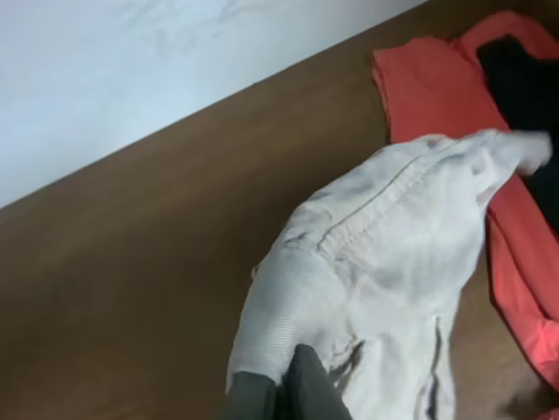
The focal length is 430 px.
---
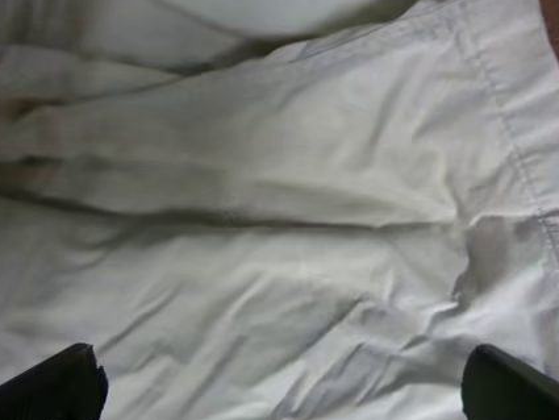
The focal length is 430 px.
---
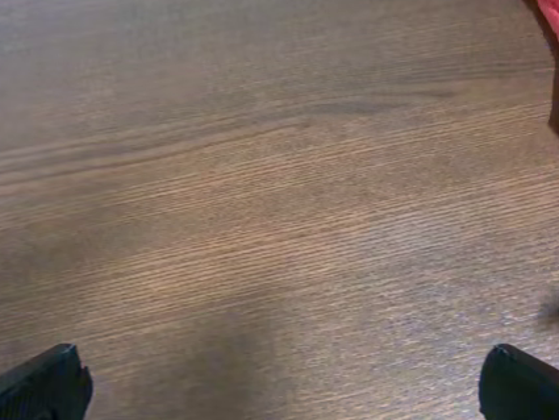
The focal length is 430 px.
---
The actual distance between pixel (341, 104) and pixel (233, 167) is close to 8 centimeters.
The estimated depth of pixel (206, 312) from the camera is 20 centimeters.
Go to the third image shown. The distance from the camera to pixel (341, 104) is 27 centimeters.
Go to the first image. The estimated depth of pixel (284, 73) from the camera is 69 centimeters.
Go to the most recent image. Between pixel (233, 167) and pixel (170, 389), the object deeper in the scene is pixel (233, 167).
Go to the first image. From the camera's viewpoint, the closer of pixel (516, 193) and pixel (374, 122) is pixel (516, 193).
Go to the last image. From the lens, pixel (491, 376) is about 9 centimeters away.
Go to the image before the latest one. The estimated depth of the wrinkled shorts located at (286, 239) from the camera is 24 centimeters.
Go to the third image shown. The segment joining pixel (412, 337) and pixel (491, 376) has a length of 11 centimeters.
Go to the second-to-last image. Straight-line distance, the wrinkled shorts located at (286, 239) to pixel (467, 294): 10 centimeters.
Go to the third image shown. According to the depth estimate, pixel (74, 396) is 9 centimeters from the camera.
